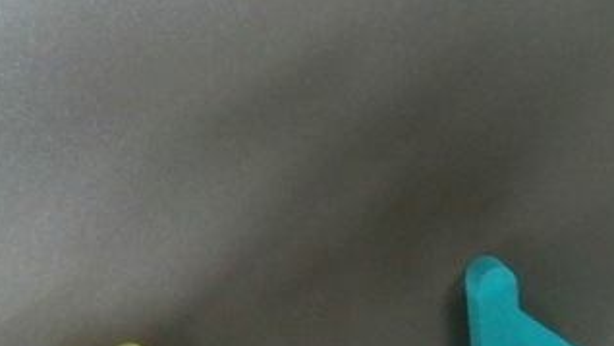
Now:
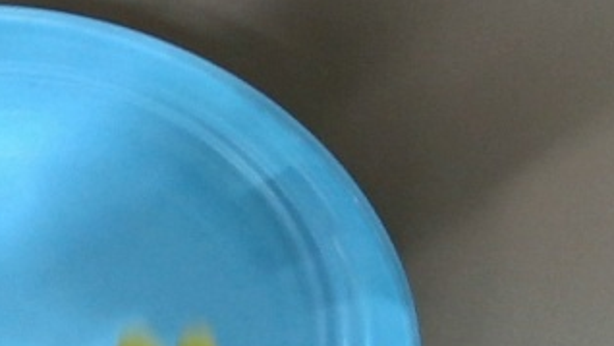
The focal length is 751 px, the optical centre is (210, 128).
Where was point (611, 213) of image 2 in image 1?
out of view
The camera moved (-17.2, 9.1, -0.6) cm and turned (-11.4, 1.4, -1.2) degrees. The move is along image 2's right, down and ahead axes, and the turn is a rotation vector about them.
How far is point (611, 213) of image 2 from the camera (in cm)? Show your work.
In image 1: out of view, so can't triangulate
Estimated depth ≈ 19.9 cm
